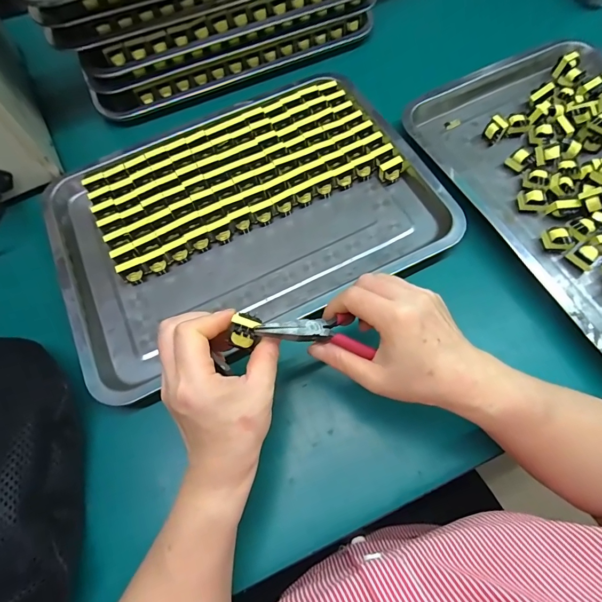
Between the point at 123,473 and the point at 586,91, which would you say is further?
the point at 586,91

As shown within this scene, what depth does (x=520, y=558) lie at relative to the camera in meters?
0.269

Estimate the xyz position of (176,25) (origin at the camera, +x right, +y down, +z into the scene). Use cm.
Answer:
(-14.5, -32.2, 44.3)

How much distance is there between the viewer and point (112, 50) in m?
0.439

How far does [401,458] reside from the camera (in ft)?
1.048

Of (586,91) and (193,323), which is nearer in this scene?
(193,323)

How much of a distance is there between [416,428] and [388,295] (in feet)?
0.441

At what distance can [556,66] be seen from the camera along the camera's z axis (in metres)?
0.468

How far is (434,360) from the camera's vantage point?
0.244 meters

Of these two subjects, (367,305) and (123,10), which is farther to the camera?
(123,10)

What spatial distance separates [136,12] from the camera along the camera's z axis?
0.425m

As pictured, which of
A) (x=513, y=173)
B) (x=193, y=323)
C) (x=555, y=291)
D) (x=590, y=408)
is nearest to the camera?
(x=193, y=323)

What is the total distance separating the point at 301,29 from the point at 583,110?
1.149 ft

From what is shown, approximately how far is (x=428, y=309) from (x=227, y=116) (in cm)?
34.7

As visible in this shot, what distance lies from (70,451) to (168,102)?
0.430 metres

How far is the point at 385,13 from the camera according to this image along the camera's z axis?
793mm

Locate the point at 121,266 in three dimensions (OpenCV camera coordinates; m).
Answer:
(-0.178, -0.034, 0.376)

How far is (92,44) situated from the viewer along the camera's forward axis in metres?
0.435

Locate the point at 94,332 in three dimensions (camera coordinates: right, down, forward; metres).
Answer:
(-0.200, 0.030, 0.368)

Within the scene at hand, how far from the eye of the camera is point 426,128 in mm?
430

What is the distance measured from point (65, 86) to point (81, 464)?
53.8cm

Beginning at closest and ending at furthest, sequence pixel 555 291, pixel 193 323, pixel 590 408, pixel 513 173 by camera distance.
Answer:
pixel 193 323 < pixel 590 408 < pixel 555 291 < pixel 513 173

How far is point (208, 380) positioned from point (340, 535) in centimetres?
18.0
